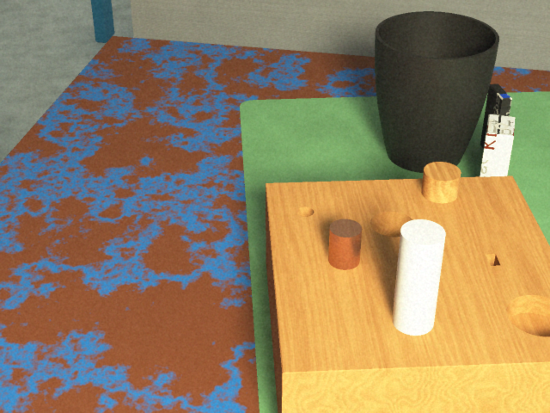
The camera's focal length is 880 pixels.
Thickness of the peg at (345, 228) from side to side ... 18 millimetres
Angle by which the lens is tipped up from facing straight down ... 56°
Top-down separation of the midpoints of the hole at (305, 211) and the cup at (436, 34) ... 206 millimetres
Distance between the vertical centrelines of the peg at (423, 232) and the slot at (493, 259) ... 74 millimetres
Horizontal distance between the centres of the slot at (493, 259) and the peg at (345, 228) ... 84 millimetres
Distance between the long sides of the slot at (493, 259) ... 6 millimetres
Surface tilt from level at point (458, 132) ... 79°
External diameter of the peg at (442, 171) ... 23 millimetres
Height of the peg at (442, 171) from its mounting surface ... 16 millimetres
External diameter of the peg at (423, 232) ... 21 millimetres
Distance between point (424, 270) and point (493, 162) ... 254 millimetres
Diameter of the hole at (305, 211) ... 11 millimetres
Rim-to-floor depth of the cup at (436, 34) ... 102 millimetres
